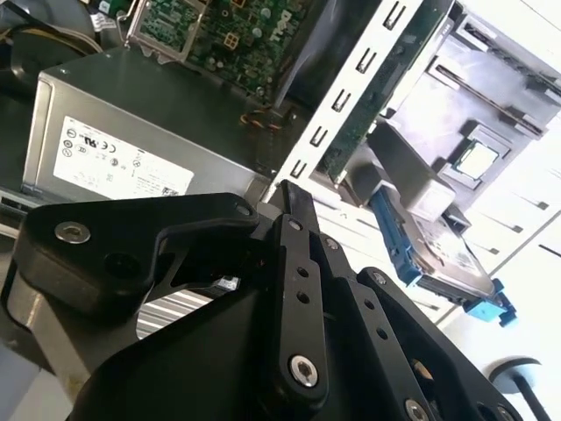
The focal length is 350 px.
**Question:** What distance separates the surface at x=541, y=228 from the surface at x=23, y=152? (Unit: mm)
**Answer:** My estimate is 559 millimetres.

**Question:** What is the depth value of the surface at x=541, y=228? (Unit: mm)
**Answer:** Looks like 437 millimetres.

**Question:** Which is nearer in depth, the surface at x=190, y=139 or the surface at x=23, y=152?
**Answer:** Going with the surface at x=190, y=139.

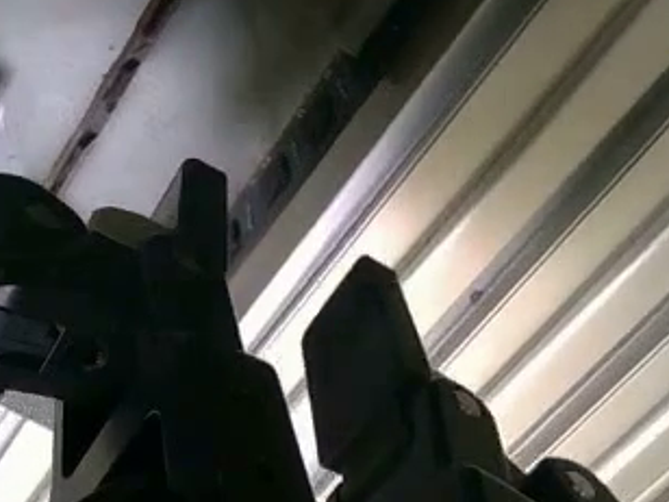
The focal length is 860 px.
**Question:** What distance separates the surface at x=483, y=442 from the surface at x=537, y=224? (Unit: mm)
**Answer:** My estimate is 98 millimetres.

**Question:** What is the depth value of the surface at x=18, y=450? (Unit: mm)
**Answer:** Looks like 222 millimetres.

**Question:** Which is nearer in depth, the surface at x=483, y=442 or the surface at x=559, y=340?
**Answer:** Going with the surface at x=483, y=442.

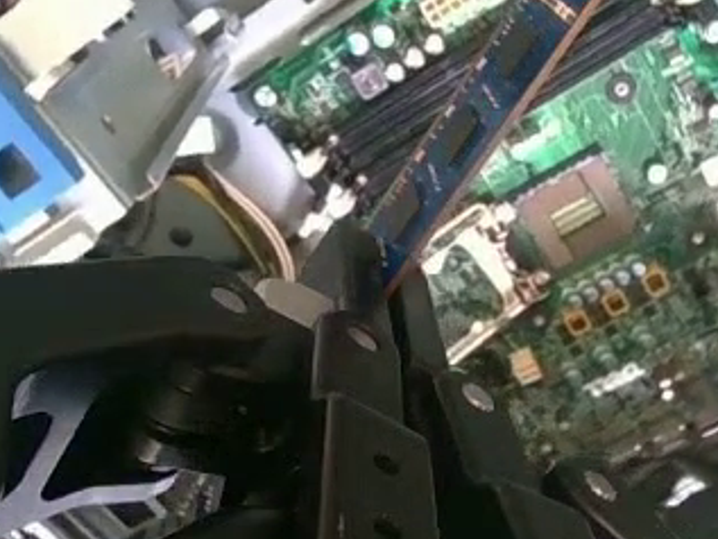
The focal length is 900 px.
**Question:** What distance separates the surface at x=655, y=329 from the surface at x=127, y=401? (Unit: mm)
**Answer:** My estimate is 339 millimetres.

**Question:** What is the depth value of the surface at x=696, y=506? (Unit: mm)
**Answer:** Looks like 343 millimetres.

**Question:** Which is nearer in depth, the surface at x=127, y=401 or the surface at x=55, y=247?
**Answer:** Going with the surface at x=127, y=401.

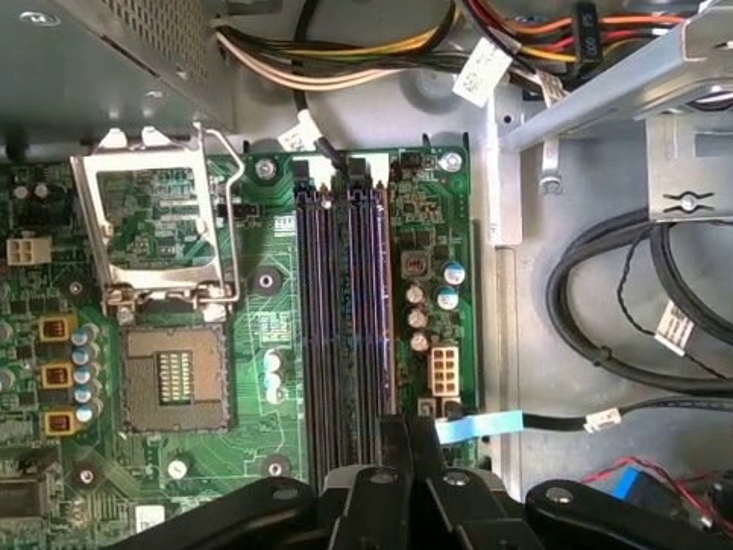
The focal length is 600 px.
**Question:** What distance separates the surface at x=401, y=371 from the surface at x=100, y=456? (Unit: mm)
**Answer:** My estimate is 124 millimetres.

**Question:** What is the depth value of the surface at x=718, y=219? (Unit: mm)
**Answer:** Looks like 191 millimetres.

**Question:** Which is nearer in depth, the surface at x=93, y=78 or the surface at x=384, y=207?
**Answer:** Going with the surface at x=93, y=78.

